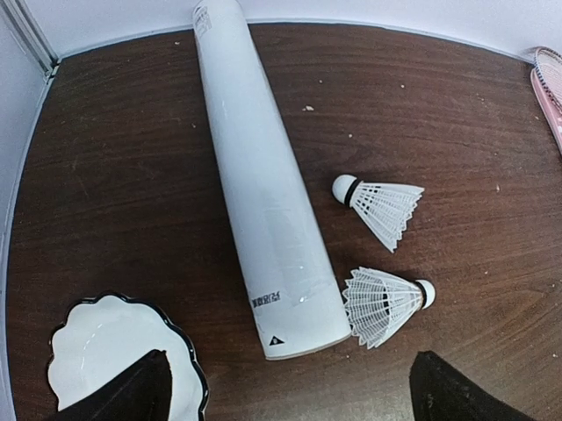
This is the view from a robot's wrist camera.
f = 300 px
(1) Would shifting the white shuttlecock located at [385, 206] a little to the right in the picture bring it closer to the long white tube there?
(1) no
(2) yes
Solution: 1
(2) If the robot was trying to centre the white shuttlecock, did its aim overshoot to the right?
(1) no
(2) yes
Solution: 1
